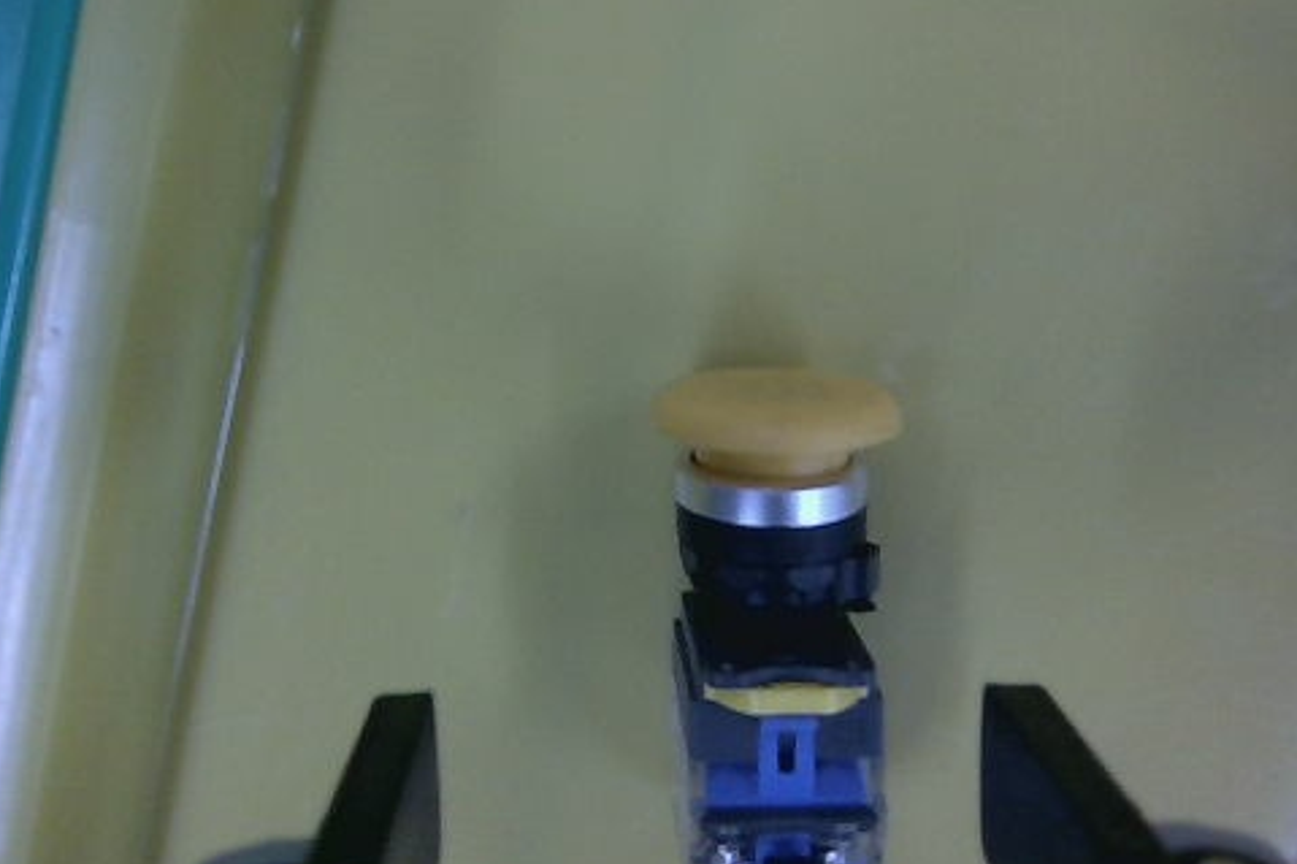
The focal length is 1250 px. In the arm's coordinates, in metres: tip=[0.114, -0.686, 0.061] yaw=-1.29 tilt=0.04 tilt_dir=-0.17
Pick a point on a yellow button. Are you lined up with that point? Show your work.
Yellow button: pixel (767, 645)
Going straight down, the gripper lands at: (694, 694)
Offset right in the image ≈ 0.010 m
Offset up in the image ≈ 0.006 m
Image right, in the arm's axes = (cos(yaw), sin(yaw)) = (cos(-1.29), sin(-1.29)) = (0.277, -0.961)
Image up, in the arm's axes = (-sin(yaw), cos(yaw)) = (0.961, 0.277)
Move = offset right · image right + offset up · image up = 0.010 · (0.277, -0.961) + 0.006 · (0.961, 0.277) = (0.009, -0.008) m
New position = tip + move = (0.114, -0.686) + (0.009, -0.008) = (0.123, -0.694) m
Length of the move = √(0.009² + (-0.008)²) = 0.012 m
Lined up (within 0.02 m)? 0.012 < 0.02, so yes
